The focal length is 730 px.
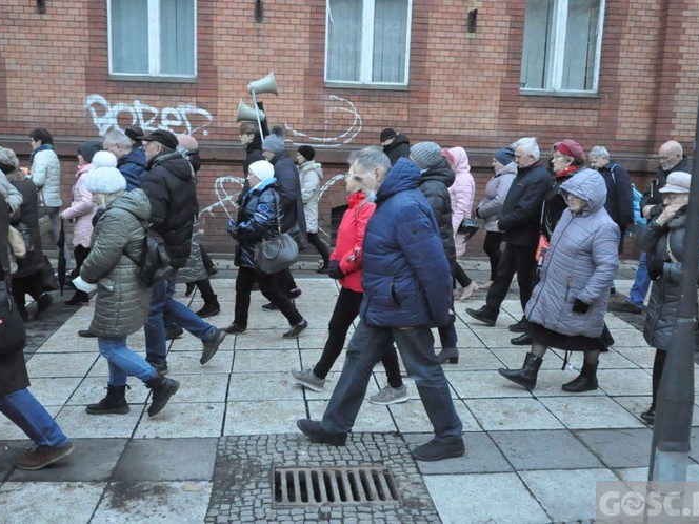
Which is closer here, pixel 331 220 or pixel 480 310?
pixel 480 310

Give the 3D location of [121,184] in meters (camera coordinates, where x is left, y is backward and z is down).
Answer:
(1.50, -4.75, -0.51)

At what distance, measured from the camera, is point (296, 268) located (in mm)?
10103

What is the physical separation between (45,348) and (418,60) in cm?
668

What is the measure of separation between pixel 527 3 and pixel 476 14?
118 centimetres

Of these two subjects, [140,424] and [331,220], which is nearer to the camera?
[140,424]

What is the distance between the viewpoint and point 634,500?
398 centimetres

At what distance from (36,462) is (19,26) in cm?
772

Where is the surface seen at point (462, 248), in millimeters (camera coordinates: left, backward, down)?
(-1274, -8202, -148)

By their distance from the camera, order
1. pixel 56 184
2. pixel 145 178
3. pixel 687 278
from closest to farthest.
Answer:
pixel 687 278 → pixel 145 178 → pixel 56 184

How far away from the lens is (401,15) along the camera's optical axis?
35.6 ft

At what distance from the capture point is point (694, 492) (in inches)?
159

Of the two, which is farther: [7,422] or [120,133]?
[120,133]

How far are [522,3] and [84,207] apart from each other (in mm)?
6905

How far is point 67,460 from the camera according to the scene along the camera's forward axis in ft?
14.1

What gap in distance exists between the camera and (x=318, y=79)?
34.2 feet

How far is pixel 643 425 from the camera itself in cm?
501

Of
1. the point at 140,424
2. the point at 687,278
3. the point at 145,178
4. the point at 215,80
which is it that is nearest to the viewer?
the point at 687,278

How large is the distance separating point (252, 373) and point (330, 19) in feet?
21.6

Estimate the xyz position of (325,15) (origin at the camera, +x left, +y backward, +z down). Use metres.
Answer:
(0.34, -10.34, -3.52)

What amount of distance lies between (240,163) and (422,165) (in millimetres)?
4883

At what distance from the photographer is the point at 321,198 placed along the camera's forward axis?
10.7 meters

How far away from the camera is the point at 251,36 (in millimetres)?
10183
